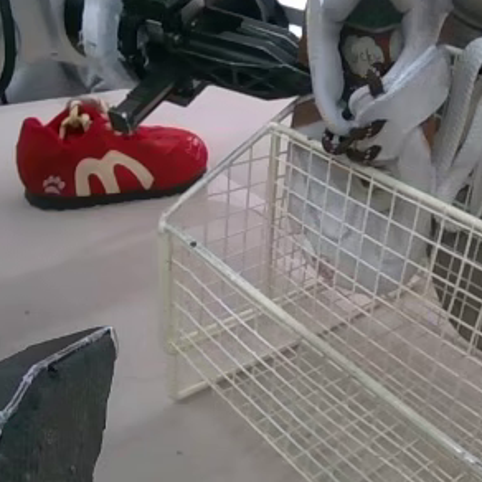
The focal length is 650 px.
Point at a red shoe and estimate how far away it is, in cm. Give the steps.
Position in the image: (76, 164)
Opposite edges: (16, 162), (200, 138)
Apparent span = sqrt((200 - 16)^2 + (162 - 138)^2) = 186 px
Real span: about 14.6 cm
Distance from the camera = focal length * real span / apparent span = 650 * 14.6 / 186 = 51.0 cm
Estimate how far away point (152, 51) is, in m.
0.316
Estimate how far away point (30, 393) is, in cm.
7.3
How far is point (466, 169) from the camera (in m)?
0.279
